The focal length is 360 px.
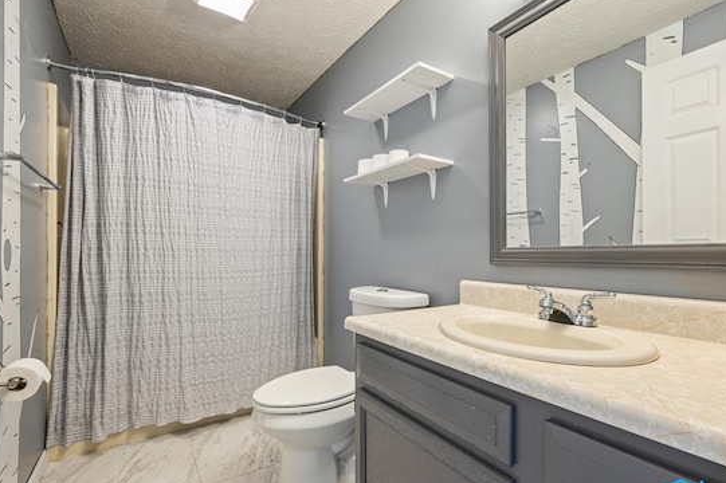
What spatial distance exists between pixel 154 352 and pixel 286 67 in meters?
1.94

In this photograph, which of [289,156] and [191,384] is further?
[289,156]

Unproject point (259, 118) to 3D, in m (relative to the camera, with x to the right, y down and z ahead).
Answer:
(-0.64, -0.76, 2.29)

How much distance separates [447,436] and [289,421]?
2.46 ft

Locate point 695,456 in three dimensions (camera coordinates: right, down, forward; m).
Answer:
(0.43, 0.28, 0.44)

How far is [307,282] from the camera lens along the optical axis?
2424 millimetres

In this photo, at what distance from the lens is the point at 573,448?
556mm

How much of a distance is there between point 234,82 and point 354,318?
2.30m

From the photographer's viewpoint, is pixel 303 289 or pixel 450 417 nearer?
pixel 450 417

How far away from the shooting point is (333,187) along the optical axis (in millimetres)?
2421

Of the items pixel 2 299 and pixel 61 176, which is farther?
pixel 61 176

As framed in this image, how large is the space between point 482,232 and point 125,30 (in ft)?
7.44

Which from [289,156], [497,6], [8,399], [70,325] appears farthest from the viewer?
[289,156]

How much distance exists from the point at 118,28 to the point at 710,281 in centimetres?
284

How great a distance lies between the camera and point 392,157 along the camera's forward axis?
161 cm

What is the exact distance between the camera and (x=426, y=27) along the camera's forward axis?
1671 mm

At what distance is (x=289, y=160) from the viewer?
2380 millimetres

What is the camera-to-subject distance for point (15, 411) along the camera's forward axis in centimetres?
128

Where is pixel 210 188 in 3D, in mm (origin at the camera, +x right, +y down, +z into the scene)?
(-879, -300, 2097)

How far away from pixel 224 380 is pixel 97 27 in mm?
2127

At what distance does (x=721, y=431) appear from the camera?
0.42m

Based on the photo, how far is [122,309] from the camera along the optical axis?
6.10 ft

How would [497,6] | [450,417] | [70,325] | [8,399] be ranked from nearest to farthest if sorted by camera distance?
[450,417]
[8,399]
[497,6]
[70,325]
